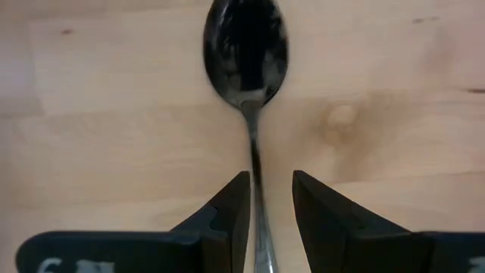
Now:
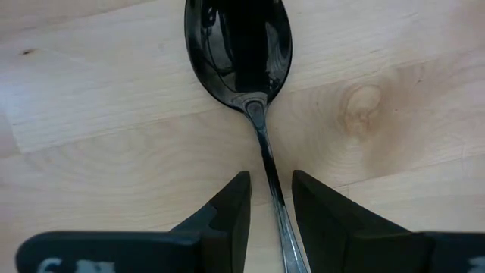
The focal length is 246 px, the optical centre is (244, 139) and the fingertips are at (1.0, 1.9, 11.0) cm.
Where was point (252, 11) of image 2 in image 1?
[259, 33]
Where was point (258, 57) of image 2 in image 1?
[258, 68]
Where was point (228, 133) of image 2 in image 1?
[224, 125]
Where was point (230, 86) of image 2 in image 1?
[232, 87]
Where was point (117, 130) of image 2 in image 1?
[130, 109]
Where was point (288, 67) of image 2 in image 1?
[282, 79]
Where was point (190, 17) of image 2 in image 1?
[208, 29]
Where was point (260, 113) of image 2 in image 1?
[253, 112]
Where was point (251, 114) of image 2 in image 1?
[245, 112]
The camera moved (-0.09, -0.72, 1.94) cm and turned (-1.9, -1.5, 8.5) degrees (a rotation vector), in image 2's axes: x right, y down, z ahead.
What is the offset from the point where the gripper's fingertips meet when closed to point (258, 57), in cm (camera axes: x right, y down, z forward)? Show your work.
Same point in image 1: (258, 68)
Lens distortion: small
Corrected for the turn = (258, 68) rotated by (1.9, 1.5, -8.5) degrees = (253, 57)
Shift in x = 253 - 258 = -5 px, too small to triangulate
Depth ~ 9.7 cm
Right of the camera = (x - centre x) * depth / focal length = (258 - 244) * 9.7 / 246 = 0.6 cm
Down from the camera = (y - centre y) * depth / focal length = (57 - 139) * 9.7 / 246 = -3.2 cm
Offset = (right, down, depth) - fingertips = (0.6, -3.2, 9.7) - (1.0, 1.9, 11.0) = (-0.4, -5.1, -1.3) cm
Between the fingers? no
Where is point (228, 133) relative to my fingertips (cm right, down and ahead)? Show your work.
Same point in image 1: (224, 125)
Lens distortion: small, but the point shifts too little to triangulate reliably
Depth ~ 11.1 cm
Right of the camera = (x - centre x) * depth / focal length = (228 - 244) * 11.1 / 246 = -0.7 cm
Down from the camera = (y - centre y) * depth / focal length = (133 - 139) * 11.1 / 246 = -0.3 cm
Offset = (right, down, depth) - fingertips = (-0.7, -0.3, 11.1) - (1.0, 1.9, 11.0) = (-1.7, -2.2, 0.1) cm
Between the fingers? no
